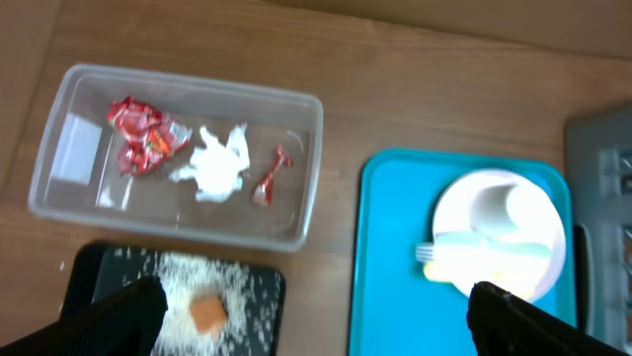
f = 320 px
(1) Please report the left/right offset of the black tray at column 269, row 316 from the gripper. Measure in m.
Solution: 0.065 m to the left.
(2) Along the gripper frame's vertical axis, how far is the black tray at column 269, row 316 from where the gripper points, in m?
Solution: 0.285 m down.
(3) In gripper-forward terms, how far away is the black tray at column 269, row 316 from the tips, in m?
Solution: 0.235 m.
